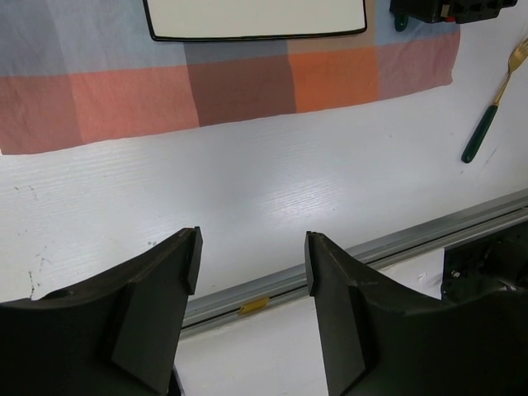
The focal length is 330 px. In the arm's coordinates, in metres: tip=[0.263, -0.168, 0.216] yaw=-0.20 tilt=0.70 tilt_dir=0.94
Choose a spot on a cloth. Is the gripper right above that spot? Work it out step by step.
Cloth: at (124, 99)
Going straight down, the gripper lands at: (193, 169)
Error right in the picture ≈ -0.061 m
Error up in the picture ≈ 0.068 m
Picture right, in the arm's axes = (cos(yaw), sin(yaw)) = (cos(-0.20), sin(-0.20)) = (0.980, -0.199)
Picture up, in the arm's axes = (-sin(yaw), cos(yaw)) = (0.199, 0.980)
Move = error right × picture right + error up × picture up = -0.061 × (0.980, -0.199) + 0.068 × (0.199, 0.980) = (-0.046, 0.079) m
Goal = tip + move = (0.263, -0.168) + (-0.046, 0.079) = (0.217, -0.089) m
Length of the move = √((-0.046)² + 0.079²) = 0.091 m
Lined up (within 0.02 m)? 0.091 ≥ 0.02, so no
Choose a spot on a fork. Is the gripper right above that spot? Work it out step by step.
Fork: at (481, 132)
Going straight down, the gripper lands at: (193, 169)
Error right in the picture ≈ 0.390 m
Error up in the picture ≈ 0.035 m
Picture right, in the arm's axes = (cos(yaw), sin(yaw)) = (cos(-0.20), sin(-0.20)) = (0.980, -0.199)
Picture up, in the arm's axes = (-sin(yaw), cos(yaw)) = (0.199, 0.980)
Move = error right × picture right + error up × picture up = 0.390 × (0.980, -0.199) + 0.035 × (0.199, 0.980) = (0.389, -0.043) m
Goal = tip + move = (0.263, -0.168) + (0.389, -0.043) = (0.652, -0.211) m
Length of the move = √(0.389² + (-0.043)²) = 0.391 m
Lined up (within 0.02 m)? 0.391 ≥ 0.02, so no
